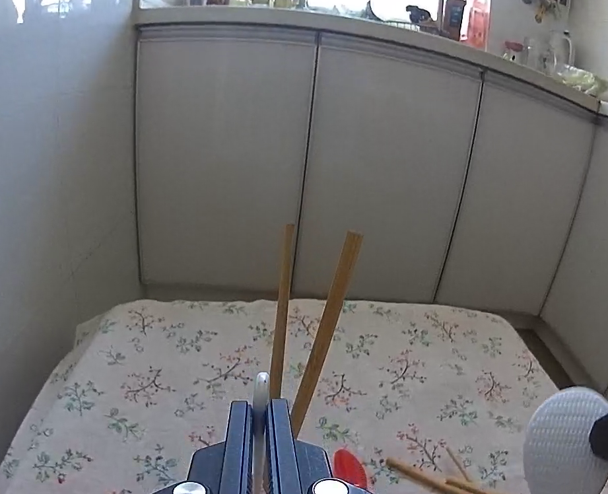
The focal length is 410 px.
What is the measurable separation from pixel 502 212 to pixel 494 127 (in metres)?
0.23

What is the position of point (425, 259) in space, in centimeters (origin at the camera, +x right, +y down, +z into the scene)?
(32.3, 2.8, 105.1)

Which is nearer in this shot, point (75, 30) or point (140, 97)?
point (75, 30)

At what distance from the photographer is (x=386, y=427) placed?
37.4 cm

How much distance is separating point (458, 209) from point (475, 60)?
1.257 ft

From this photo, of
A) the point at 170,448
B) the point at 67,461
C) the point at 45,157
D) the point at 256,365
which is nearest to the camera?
the point at 67,461

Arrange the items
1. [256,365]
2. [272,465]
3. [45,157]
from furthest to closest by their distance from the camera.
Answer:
[45,157], [256,365], [272,465]

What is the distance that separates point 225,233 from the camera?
3.243ft

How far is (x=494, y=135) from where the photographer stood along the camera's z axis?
92.9 centimetres

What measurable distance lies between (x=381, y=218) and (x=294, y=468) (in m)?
0.94

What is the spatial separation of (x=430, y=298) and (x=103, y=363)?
0.92 meters

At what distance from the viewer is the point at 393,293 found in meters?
1.09

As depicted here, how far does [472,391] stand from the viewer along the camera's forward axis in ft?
1.42

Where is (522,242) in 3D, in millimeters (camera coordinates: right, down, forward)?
(625, -34, 1048)

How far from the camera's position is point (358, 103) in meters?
0.89

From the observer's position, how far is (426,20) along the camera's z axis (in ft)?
3.79

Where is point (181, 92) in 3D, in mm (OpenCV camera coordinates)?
(-265, -359, 849)

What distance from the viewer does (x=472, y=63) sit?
2.785 feet

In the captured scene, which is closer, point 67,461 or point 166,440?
point 67,461

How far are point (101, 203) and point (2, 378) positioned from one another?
42.1cm

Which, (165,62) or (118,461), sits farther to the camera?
(165,62)

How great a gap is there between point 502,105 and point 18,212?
103.0 centimetres

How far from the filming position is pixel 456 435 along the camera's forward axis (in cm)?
37.0
